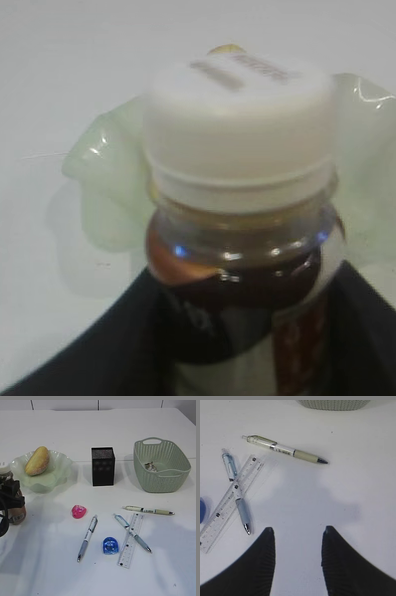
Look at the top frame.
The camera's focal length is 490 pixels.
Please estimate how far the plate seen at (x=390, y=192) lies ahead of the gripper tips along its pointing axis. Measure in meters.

0.17

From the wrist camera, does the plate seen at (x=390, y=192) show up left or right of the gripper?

right

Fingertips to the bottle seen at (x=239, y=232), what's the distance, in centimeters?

4

